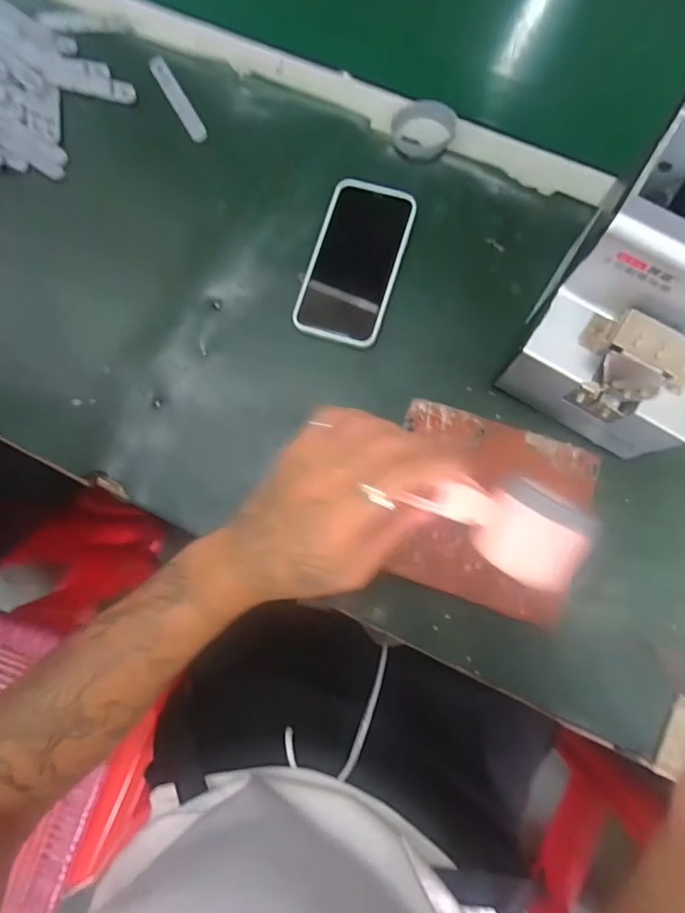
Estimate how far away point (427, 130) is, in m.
0.420
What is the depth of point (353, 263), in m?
0.410
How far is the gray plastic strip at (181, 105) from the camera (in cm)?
45.4
